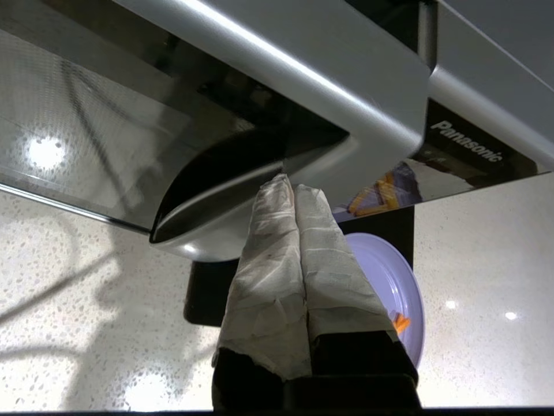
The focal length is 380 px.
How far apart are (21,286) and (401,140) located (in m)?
0.302

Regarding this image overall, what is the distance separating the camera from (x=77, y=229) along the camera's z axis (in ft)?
1.020

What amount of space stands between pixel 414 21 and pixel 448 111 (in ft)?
0.112

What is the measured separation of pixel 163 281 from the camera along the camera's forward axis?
0.342 metres

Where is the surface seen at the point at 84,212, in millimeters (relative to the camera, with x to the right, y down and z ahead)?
(-165, 4, 315)

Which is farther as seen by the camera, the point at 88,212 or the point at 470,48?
the point at 88,212

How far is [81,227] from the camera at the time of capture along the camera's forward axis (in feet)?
1.026

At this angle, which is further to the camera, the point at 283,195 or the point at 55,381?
the point at 55,381

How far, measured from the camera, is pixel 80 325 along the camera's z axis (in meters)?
0.300

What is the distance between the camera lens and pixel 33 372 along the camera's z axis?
0.912 feet

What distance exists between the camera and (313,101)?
100 millimetres

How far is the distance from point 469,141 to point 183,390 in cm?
30.7

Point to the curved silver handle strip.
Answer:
(209, 231)

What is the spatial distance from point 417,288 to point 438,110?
1.291 ft

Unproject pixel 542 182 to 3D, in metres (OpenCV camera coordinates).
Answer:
(0.523, -0.051, 0.773)

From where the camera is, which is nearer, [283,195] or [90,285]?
[283,195]

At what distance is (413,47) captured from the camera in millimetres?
126

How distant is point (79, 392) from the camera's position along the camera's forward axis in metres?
0.292
